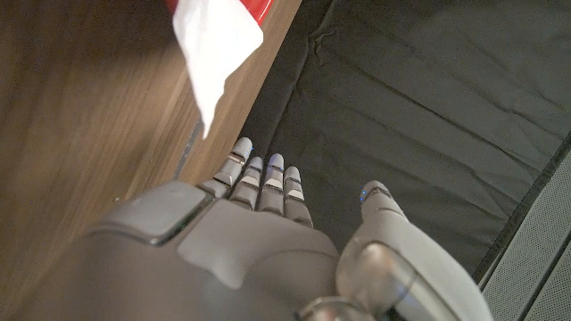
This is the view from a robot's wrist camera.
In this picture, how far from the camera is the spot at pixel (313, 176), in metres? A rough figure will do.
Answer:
About 0.57 metres from the camera.
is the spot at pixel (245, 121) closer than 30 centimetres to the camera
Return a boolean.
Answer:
False
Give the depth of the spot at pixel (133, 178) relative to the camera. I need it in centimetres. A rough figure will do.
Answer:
Maybe 20 centimetres.
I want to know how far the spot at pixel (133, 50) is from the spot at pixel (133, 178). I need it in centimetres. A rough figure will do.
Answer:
It comes to 12 centimetres.
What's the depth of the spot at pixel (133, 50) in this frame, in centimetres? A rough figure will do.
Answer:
The spot at pixel (133, 50) sits about 14 centimetres away.
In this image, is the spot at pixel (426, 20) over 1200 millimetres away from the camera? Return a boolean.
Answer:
False
